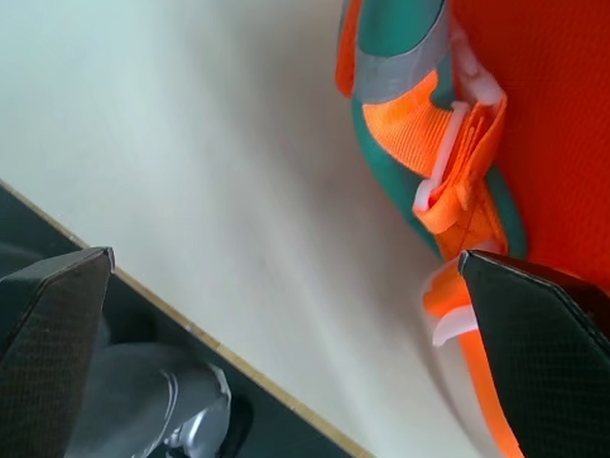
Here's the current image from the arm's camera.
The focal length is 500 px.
- the surface at [600, 390] vs the surface at [238, 140] farther: the surface at [238, 140]
- more remote of the surface at [330, 360] and the surface at [66, 385]: the surface at [330, 360]
- depth to the surface at [219, 157]: 258 mm
- distance between the surface at [600, 390] and the surface at [238, 140]: 218 mm
- the surface at [371, 366] compared to the surface at [235, 213], nearer: the surface at [371, 366]
- distance from the surface at [330, 360] to the surface at [371, 366]: 17 mm
